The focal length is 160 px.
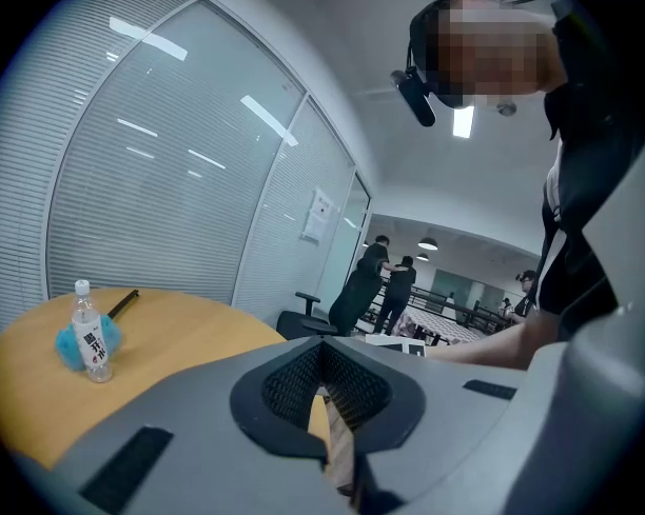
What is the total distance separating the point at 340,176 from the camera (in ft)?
5.640

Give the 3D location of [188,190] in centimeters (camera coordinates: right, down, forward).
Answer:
(-67.7, -34.1, 62.4)

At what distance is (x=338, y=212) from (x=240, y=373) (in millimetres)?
1921

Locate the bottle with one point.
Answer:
(91,344)

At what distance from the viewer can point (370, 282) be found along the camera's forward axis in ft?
3.821

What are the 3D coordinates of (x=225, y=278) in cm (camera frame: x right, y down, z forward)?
(-62.9, 13.7, 92.9)

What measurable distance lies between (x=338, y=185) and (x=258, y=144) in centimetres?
106.4

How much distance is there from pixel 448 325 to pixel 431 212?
5.620 ft

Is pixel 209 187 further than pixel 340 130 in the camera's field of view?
No

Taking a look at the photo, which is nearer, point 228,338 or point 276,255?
point 228,338

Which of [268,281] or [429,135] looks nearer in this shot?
[268,281]

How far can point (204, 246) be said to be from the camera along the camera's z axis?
780 millimetres

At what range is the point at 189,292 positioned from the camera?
2.454ft

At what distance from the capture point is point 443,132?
158.8cm

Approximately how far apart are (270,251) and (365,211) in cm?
203.6

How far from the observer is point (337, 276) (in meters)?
2.336

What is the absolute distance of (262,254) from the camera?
44.81 inches

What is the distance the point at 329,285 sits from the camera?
7.205 ft
